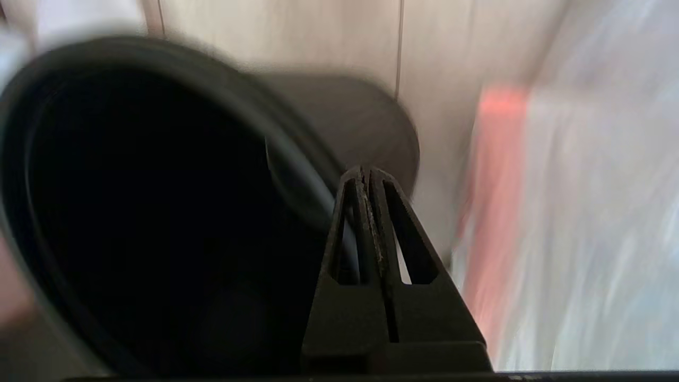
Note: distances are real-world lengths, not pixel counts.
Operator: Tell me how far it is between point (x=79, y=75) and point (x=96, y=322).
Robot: 21.1 cm
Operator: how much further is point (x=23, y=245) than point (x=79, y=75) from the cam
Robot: 4.1 cm
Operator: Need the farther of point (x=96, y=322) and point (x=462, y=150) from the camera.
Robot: point (x=462, y=150)
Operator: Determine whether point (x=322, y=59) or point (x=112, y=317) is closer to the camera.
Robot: point (x=112, y=317)
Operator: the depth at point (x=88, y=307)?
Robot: 28.1 cm
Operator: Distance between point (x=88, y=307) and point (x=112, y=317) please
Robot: 2.0 cm
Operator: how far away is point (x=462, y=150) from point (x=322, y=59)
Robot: 17.6 cm
